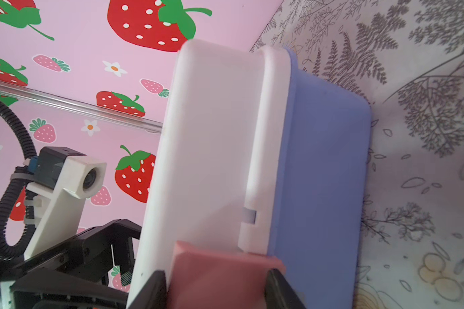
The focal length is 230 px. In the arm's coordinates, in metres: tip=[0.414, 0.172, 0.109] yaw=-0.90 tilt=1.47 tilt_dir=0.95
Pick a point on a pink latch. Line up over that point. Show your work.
Pink latch: at (212, 304)
Where the gripper would land: (215, 284)
Offset right in the image ≈ -0.003 m
Offset up in the image ≈ -0.007 m
Image right, in the arm's axes = (cos(yaw), sin(yaw)) = (cos(-0.90), sin(-0.90)) = (0.622, -0.783)
Image up, in the arm's axes = (-sin(yaw), cos(yaw)) = (0.783, 0.622)
Move = offset right × image right + offset up × image up = -0.003 × (0.622, -0.783) + (-0.007) × (0.783, 0.622) = (-0.007, -0.002) m
Target = tip + move = (0.414, 0.172) + (-0.007, -0.002) = (0.407, 0.170) m
Distance to move = √((-0.007)² + (-0.002)²) = 0.007 m
Lined up already (within 0.02 m)? 0.007 < 0.02, so yes
